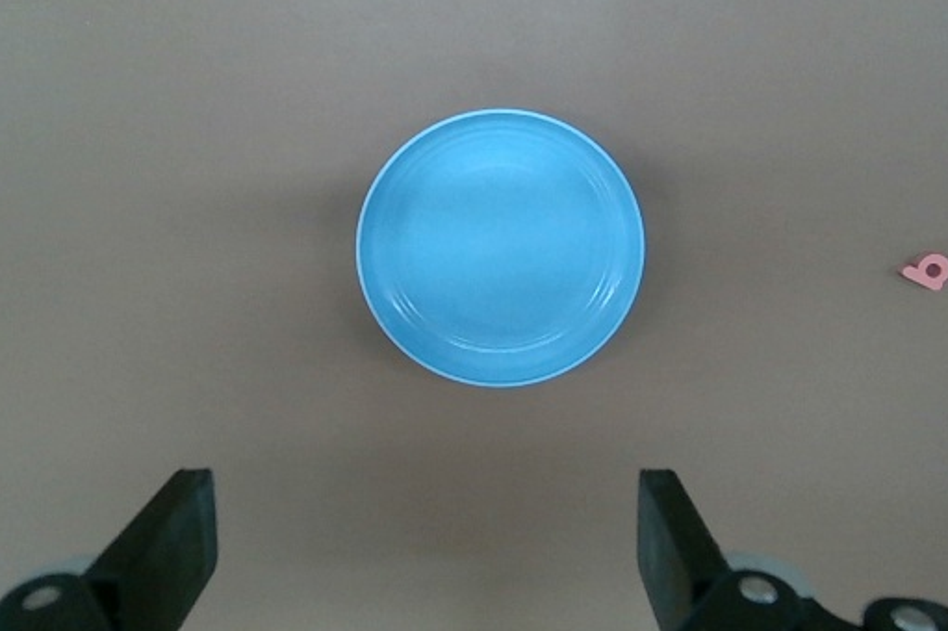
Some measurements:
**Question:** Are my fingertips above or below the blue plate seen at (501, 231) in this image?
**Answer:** below

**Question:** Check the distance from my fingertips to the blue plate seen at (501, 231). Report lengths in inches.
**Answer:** around 13.8 inches

